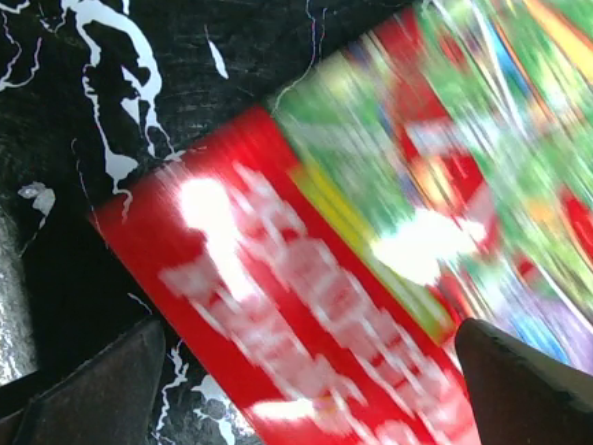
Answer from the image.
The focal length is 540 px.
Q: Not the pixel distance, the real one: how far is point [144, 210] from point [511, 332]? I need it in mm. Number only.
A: 106
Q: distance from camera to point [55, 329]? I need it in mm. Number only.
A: 145
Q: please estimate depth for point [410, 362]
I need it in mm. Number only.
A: 144
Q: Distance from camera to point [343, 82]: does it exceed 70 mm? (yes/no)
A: Yes.
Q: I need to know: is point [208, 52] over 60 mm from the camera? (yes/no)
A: Yes.
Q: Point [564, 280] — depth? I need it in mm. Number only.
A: 146
